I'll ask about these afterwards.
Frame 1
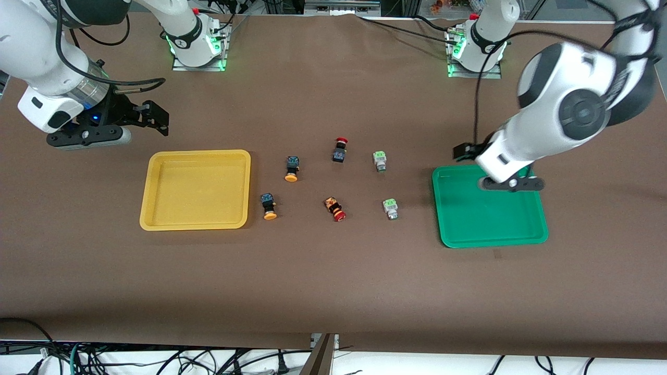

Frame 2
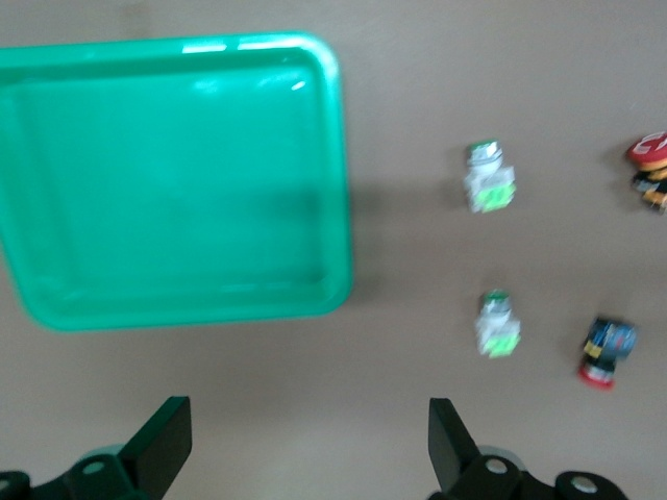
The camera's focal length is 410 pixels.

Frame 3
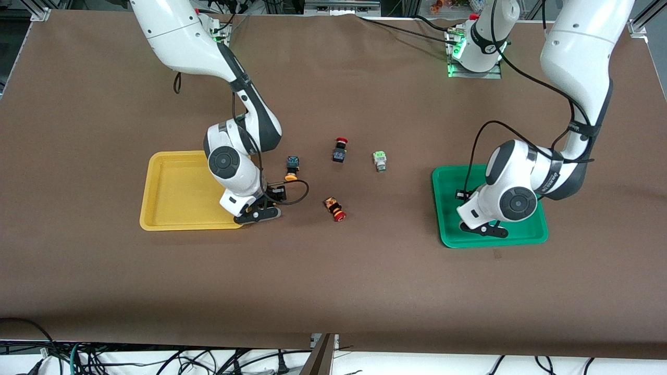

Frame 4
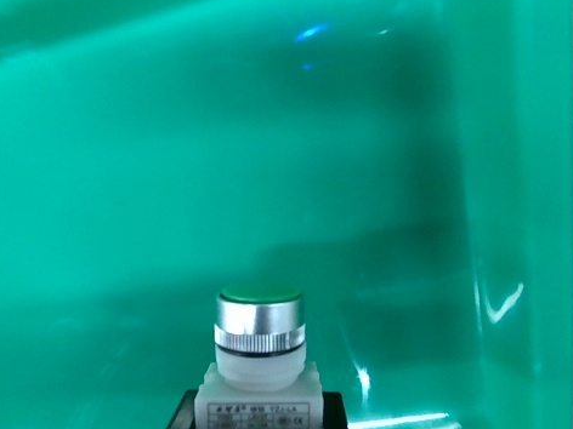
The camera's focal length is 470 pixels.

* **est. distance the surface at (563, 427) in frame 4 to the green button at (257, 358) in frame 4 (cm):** 13.4
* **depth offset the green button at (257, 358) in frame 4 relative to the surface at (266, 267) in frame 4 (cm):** -5.5
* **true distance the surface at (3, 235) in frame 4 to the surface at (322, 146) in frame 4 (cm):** 13.5
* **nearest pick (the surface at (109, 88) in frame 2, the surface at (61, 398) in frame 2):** surface at (109, 88) in frame 2
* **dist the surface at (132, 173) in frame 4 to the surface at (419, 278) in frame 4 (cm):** 11.9
